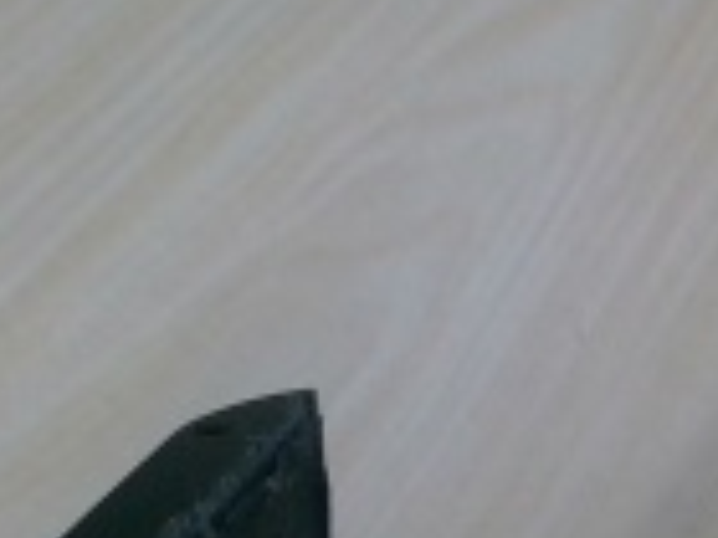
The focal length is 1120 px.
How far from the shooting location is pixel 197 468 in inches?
3.37

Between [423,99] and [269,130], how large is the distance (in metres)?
0.03

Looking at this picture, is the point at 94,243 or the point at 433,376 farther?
the point at 94,243

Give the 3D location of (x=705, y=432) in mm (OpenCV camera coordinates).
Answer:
(61, 29, 191)

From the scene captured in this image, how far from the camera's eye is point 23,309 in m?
0.22

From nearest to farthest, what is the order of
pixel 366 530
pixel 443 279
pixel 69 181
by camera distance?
pixel 366 530 < pixel 443 279 < pixel 69 181

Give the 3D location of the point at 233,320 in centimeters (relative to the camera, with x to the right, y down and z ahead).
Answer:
(-2.2, 1.0, 21.5)

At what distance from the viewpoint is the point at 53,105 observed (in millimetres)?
245

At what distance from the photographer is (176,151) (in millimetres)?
236

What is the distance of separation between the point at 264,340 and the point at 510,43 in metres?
0.09

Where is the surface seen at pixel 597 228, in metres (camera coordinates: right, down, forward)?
(0.046, -0.008, 0.216)

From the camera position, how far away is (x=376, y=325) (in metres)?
0.21

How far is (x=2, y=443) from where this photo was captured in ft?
0.68

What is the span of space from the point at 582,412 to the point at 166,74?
11.2cm

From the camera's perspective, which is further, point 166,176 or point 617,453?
point 166,176

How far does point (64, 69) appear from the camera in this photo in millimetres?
249

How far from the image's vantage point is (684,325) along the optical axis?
0.20 meters

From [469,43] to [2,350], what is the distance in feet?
0.36

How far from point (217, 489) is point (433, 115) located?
16.2 cm

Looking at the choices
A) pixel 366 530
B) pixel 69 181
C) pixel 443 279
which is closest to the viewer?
pixel 366 530

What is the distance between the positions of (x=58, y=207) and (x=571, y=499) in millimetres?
112

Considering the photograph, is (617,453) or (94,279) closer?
(617,453)

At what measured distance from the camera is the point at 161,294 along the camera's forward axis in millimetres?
219
